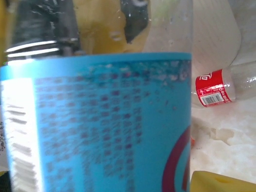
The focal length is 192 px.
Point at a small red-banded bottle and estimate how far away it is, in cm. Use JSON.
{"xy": [217, 90], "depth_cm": 32.1}
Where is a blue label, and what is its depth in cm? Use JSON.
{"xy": [106, 145], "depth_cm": 5.4}
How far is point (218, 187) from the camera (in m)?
0.073
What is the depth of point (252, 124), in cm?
30.3
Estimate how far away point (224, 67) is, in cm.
38.9
